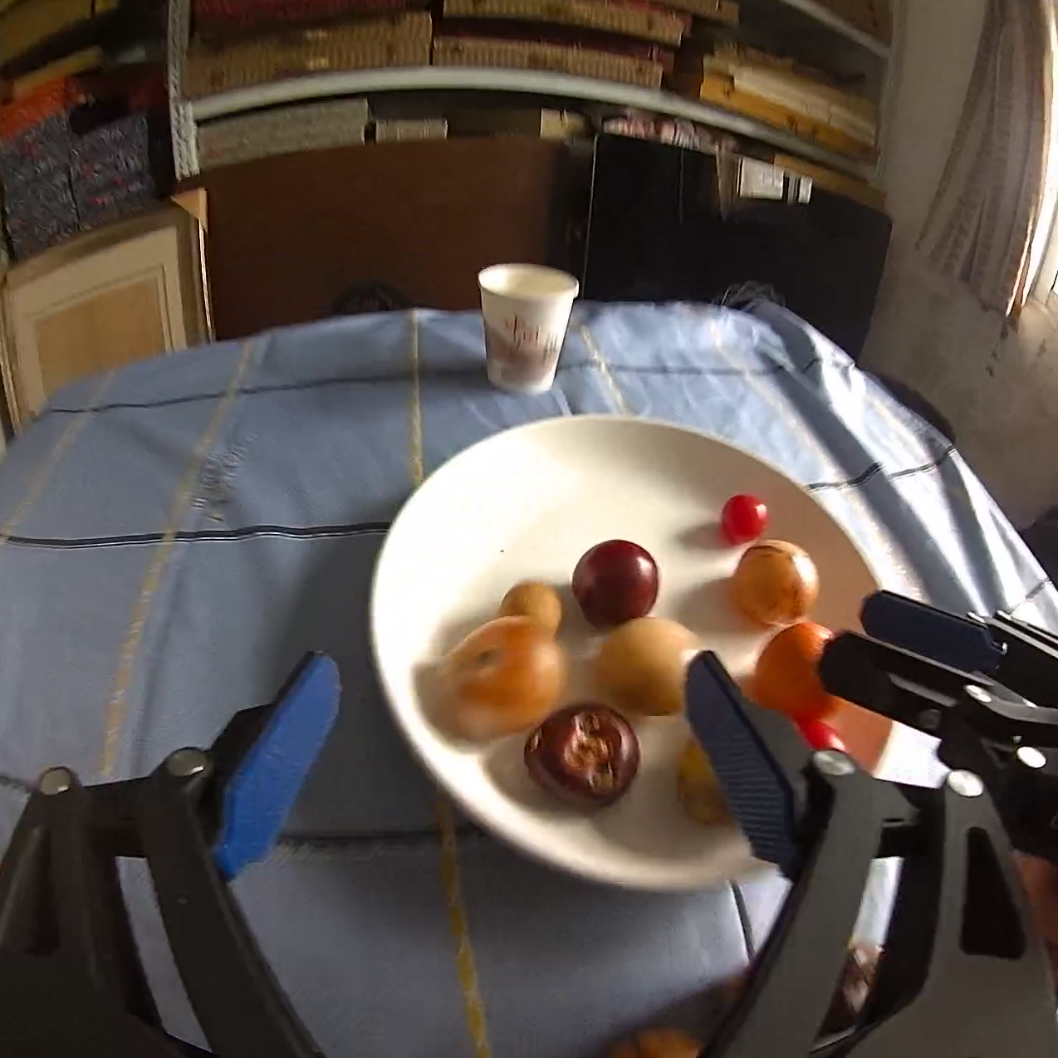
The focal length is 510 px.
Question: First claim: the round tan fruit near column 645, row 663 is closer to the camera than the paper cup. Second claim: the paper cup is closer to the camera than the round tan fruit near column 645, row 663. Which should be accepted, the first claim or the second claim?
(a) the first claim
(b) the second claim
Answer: (a) the first claim

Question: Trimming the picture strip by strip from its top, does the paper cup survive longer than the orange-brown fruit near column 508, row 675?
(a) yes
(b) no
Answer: (b) no

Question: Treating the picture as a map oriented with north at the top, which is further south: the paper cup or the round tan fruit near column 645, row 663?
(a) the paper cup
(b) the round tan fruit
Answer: (b) the round tan fruit

